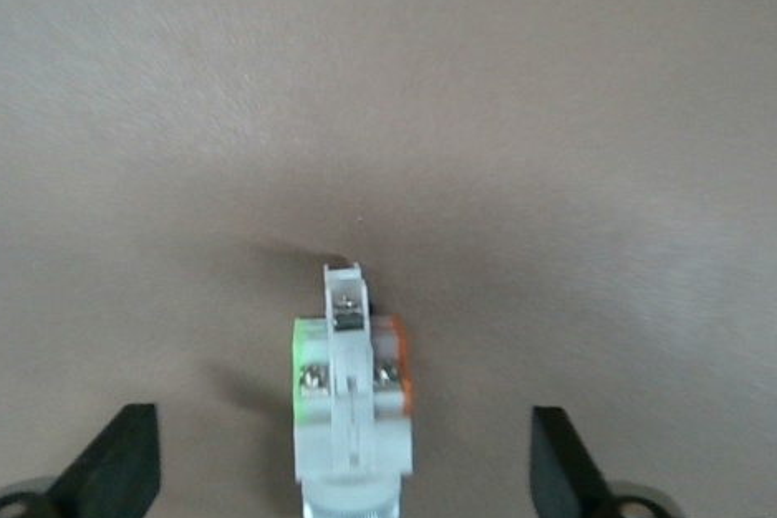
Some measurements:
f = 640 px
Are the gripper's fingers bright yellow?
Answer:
No, they're black.
What's the camera's distance to the point located at (348, 439)? Tell me briefly.
Answer:
Roughly 6.3 inches.
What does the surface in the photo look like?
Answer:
Plain, brownish-grey and slightly shiny.
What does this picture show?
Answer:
A mostly white plastic part with metal screws and green and orange edges lies on a plain brownish-grey surface, between two dark gripper fingers.
